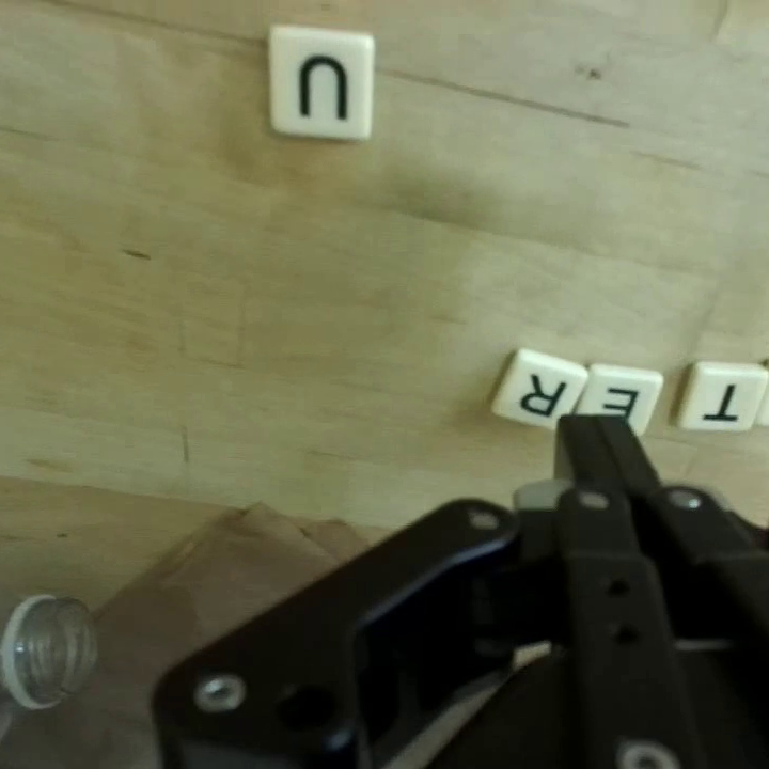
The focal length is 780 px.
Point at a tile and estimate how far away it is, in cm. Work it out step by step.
Location: (319, 57)
Opposite edges: (270, 80), (372, 84)
Apparent span = √((372 − 270)² + (84 − 80)²) = 102 px
Physical span ≈ 1.9 cm
Depth = focal length × physical span ÷ apparent span = 780 × 1.9 ÷ 102 = 14.5 cm
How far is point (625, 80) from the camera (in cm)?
15.2
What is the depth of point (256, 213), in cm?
16.4
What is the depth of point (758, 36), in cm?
14.8
